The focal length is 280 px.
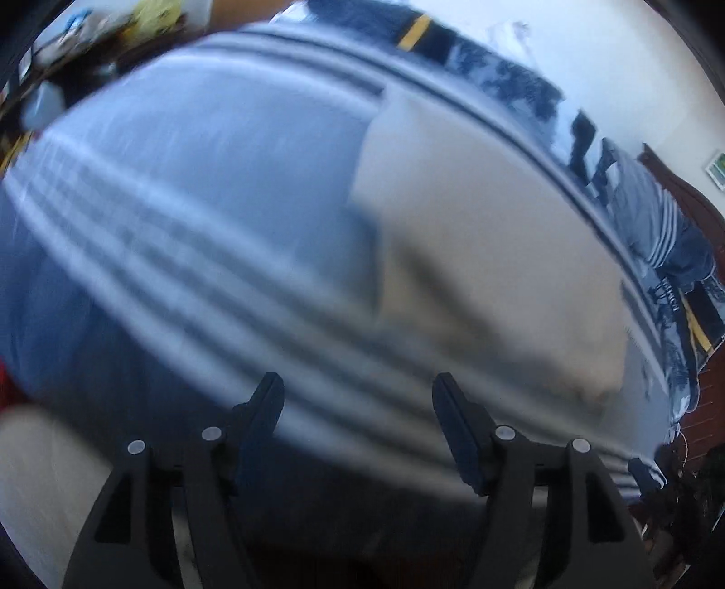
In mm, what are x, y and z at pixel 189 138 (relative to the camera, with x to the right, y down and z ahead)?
(-165, -161, 199)

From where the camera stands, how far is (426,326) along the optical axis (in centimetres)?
19.8

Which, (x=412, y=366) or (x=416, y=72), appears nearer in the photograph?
(x=412, y=366)

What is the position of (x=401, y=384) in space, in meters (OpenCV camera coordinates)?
(0.028, 0.053, 0.178)

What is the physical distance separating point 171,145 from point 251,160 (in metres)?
0.090

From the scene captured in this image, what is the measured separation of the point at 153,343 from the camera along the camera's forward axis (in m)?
0.134

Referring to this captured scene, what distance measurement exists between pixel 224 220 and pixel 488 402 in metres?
0.242

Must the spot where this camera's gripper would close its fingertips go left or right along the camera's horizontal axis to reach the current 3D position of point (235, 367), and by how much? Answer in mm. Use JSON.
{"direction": "left", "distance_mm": 72}

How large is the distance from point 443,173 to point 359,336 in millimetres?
199

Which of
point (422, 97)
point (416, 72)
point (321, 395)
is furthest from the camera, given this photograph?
point (416, 72)

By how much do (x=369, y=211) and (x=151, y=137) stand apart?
0.241 m

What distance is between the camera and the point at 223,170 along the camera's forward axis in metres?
0.197

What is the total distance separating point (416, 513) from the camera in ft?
0.495

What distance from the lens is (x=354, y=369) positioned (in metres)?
0.173

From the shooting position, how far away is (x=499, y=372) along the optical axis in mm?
206

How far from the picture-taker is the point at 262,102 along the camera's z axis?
9.92 inches

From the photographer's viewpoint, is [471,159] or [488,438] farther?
[471,159]

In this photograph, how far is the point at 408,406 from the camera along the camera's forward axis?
0.570ft

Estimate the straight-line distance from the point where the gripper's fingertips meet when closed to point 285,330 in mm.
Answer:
61

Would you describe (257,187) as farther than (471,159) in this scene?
No

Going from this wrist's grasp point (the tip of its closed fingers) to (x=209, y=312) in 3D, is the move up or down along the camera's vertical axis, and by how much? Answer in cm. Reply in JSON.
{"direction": "up", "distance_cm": 2.9}

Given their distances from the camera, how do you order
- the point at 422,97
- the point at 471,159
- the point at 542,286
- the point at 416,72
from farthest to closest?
the point at 416,72 > the point at 422,97 > the point at 471,159 > the point at 542,286

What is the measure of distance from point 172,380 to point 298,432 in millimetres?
81

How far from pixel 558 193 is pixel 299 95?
528 mm

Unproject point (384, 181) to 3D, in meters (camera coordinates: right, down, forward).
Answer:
(0.022, -0.108, 0.228)

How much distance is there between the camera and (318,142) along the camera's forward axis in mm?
246

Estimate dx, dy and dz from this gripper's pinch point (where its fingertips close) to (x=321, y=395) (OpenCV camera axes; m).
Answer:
(-0.023, 0.020, 0.030)
